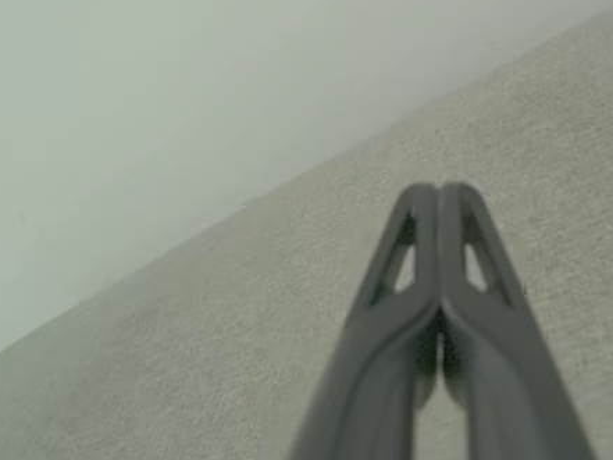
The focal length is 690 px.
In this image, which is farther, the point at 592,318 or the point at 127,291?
the point at 127,291

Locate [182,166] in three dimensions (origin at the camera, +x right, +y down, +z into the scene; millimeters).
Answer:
(-132, -72, 770)

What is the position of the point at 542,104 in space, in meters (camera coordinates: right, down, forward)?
(0.122, -0.065, 0.336)

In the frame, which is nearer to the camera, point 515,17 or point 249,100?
point 515,17

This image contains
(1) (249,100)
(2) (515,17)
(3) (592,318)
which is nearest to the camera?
(3) (592,318)

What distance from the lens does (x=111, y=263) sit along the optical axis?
2.964 ft

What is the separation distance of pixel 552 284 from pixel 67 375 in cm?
37.6

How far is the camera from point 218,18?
640 millimetres

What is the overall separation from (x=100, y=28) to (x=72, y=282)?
386 mm

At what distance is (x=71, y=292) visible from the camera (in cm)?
96.4

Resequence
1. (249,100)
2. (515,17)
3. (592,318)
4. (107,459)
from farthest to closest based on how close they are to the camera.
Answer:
1. (249,100)
2. (515,17)
3. (107,459)
4. (592,318)

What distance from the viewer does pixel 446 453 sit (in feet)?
0.749

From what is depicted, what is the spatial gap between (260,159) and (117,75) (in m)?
0.163

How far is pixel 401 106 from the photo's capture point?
0.657m

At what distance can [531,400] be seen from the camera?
0.063 m

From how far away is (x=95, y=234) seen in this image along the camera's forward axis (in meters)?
0.875

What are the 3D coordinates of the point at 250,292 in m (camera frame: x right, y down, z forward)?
(-0.031, 0.035, 0.405)

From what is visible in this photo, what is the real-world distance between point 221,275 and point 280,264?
66mm

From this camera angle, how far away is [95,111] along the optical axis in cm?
74.8

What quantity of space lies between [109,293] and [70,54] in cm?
25.0

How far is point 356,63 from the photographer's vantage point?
0.638 meters

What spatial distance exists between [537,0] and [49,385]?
0.488m

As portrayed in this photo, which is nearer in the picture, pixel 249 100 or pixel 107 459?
pixel 107 459
